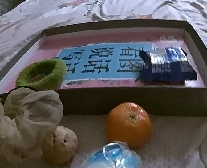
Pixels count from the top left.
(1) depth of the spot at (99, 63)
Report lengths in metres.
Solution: 0.285 metres
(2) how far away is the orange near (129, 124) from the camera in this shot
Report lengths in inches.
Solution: 5.9 inches
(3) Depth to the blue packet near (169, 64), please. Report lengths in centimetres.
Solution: 20.7 centimetres
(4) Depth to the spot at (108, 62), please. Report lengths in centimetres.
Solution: 28.3 centimetres
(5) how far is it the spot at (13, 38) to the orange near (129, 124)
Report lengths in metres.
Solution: 0.468 metres
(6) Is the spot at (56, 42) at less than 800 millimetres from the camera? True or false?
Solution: True
